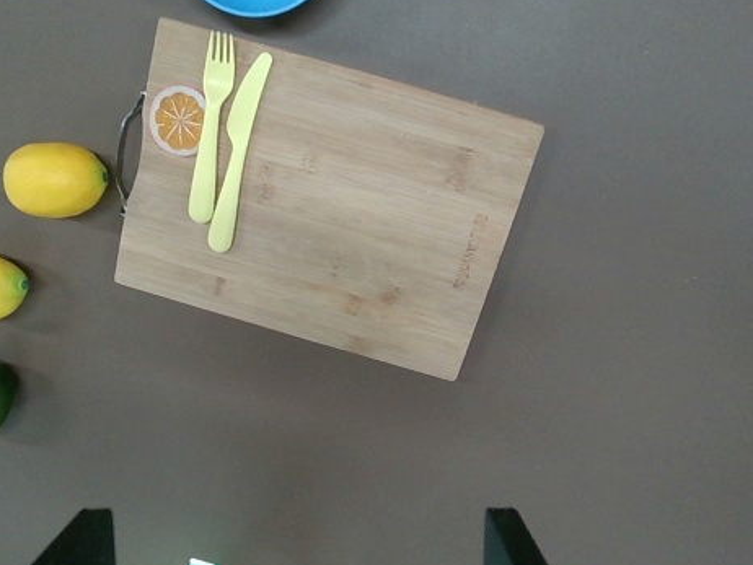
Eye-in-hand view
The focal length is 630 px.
Q1. Does the orange at (x=178, y=106) measure wider than 3 cm across?
A. Yes B. No
A1. A

Q2. What's the straight distance from the cutting board at (x=385, y=186) over to the orange at (x=178, y=106)?
A. 39.0 cm B. 170.2 cm C. 18.7 cm D. 81.5 cm
A2. C

